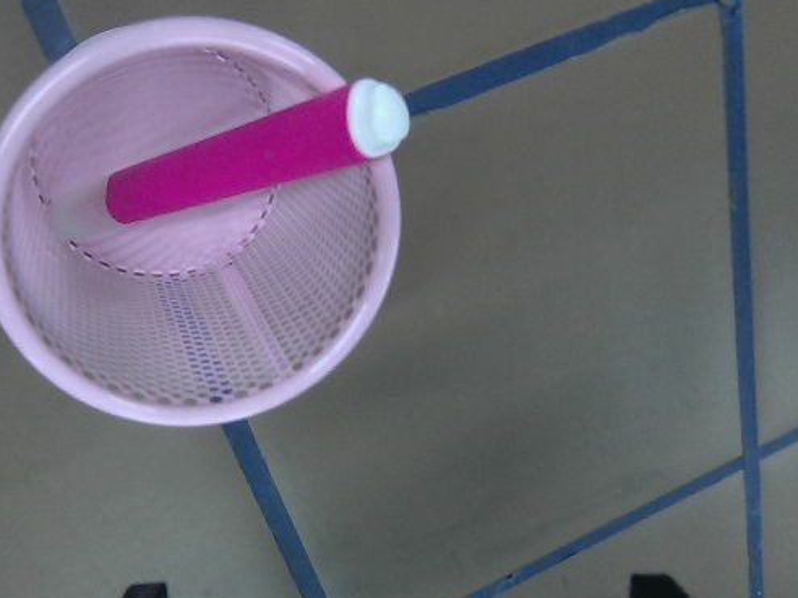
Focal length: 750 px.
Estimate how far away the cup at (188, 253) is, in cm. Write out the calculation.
Physical size: about 8.9 cm
Edge pixels: (188, 18), (188, 425)
Size in the image = 425 - 18 = 407 px
Depth = focal length * physical size / size in the image = 750 * 8.9 / 407 = 16.4 cm
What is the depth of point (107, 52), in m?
0.14
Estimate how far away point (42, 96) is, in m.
0.14
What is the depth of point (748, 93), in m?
0.31
